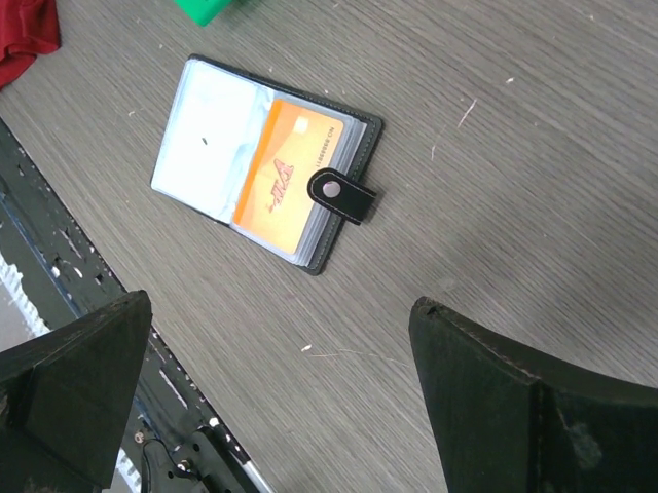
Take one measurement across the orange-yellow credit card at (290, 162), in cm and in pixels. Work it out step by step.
Physical span ≈ 8.5 cm
Opposite edges: (262, 238), (310, 110)
Span in pixels = √((310 − 262)² + (238 − 110)²) = 137 px
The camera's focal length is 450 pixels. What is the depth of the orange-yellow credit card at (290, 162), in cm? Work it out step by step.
Distance = focal length × physical span ÷ span in pixels = 450 × 8.5 ÷ 137 = 27.9 cm
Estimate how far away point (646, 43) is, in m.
0.199
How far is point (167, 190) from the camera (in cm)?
32.5
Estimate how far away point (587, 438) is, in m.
0.063
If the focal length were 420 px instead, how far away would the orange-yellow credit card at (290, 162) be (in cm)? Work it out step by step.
Distance = focal length × physical span ÷ span in pixels = 420 × 8.5 ÷ 137 = 26.1 cm
